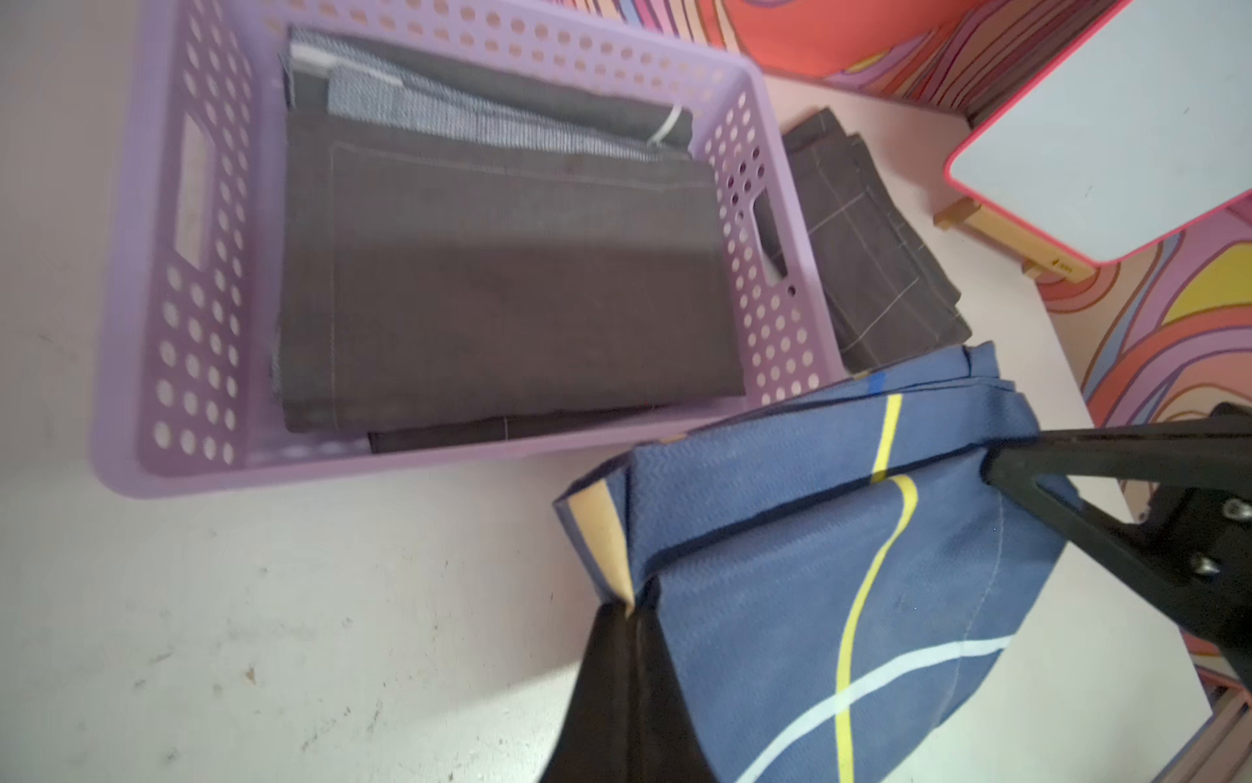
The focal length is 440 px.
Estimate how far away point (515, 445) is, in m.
0.19
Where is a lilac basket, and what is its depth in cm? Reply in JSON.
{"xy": [189, 430], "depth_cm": 17.3}
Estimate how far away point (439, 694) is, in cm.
22.5
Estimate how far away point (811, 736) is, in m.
0.16
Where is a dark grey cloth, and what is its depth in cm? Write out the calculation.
Location: (497, 281)
Edges: (284, 271), (722, 267)
Span in pixels = sqrt((722 - 284)^2 + (271 - 267)^2) = 438 px
True span ≈ 26.6 cm
Depth = focal length * true span / span in pixels = 440 * 26.6 / 438 = 26.7 cm
